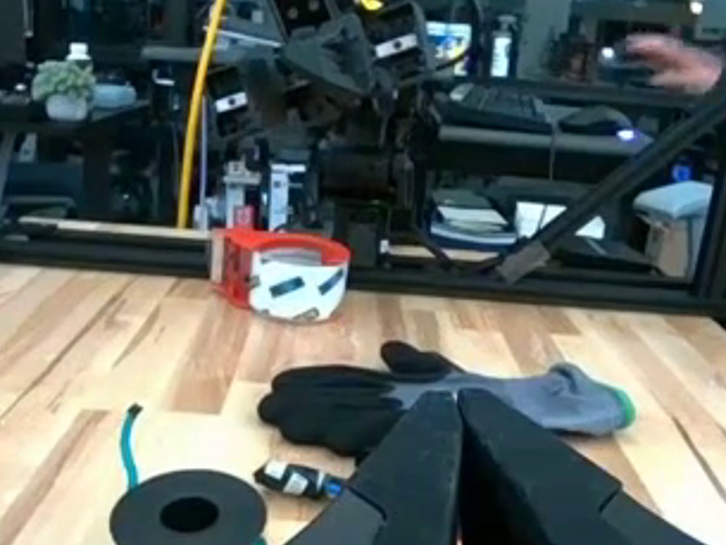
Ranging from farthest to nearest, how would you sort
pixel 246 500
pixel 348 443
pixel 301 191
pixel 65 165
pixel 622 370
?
1. pixel 65 165
2. pixel 301 191
3. pixel 622 370
4. pixel 348 443
5. pixel 246 500

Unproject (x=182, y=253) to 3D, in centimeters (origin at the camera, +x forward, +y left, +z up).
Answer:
(79.5, 18.6, 1.9)

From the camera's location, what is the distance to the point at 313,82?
533 mm

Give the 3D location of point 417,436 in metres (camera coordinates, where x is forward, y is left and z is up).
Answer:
(0.086, -0.006, -0.018)

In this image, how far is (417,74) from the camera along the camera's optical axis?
0.569 meters

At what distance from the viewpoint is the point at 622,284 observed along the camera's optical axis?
808 millimetres

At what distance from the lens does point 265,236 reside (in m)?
0.707

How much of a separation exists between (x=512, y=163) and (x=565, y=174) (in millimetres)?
77

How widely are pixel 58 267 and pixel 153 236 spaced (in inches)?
4.42

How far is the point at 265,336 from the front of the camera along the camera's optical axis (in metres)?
0.632

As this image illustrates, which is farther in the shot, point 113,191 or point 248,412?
point 113,191

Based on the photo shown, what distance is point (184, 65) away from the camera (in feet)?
3.775

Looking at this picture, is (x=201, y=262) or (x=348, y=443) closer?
(x=348, y=443)

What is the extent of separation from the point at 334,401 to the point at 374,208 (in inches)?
11.71

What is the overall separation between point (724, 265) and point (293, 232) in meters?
0.427

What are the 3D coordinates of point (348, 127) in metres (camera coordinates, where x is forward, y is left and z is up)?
(0.689, 0.013, 0.129)

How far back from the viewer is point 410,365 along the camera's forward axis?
0.554 metres

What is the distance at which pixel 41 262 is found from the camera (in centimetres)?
75.8

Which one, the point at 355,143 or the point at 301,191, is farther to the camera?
the point at 301,191

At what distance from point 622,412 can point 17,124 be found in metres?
1.806

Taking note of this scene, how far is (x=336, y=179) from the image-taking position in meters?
0.722

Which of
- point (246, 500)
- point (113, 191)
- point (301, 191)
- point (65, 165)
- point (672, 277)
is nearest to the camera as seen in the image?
point (246, 500)

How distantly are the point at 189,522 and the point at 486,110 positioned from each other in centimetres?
91.5
